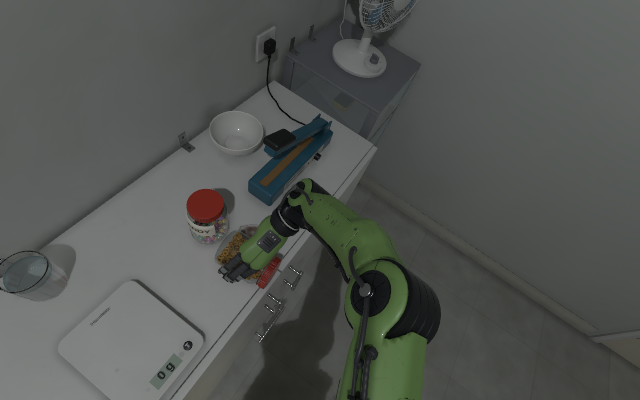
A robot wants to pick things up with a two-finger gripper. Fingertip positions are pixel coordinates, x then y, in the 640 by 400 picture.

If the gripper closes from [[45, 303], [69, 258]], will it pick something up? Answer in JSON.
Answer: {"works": false, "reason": "slips"}

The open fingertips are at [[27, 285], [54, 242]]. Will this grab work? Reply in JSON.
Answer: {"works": false, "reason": "slips"}

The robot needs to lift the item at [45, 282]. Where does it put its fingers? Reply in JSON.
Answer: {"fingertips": [[21, 302], [60, 260]]}

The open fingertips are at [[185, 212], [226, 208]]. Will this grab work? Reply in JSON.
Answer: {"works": true}

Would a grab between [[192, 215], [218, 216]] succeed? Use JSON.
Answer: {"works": false, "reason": "too_narrow"}

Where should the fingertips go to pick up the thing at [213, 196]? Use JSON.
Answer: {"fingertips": [[185, 214], [227, 207]]}

